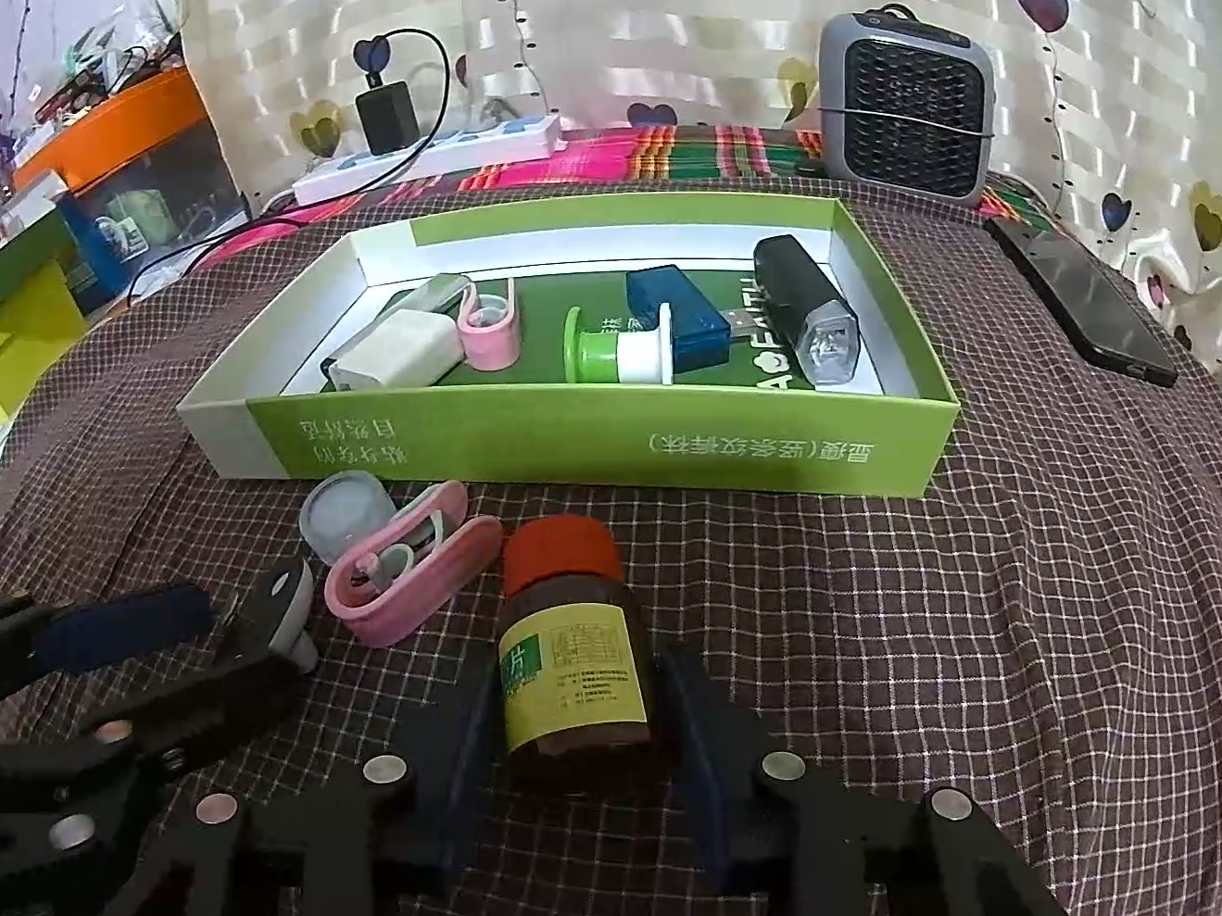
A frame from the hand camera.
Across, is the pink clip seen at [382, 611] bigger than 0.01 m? Yes.
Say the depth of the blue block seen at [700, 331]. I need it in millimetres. Roughly 177 mm.
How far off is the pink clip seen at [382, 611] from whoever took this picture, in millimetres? Roughly 129 mm.
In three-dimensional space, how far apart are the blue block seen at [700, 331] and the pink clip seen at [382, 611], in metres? Roughly 0.130 m.
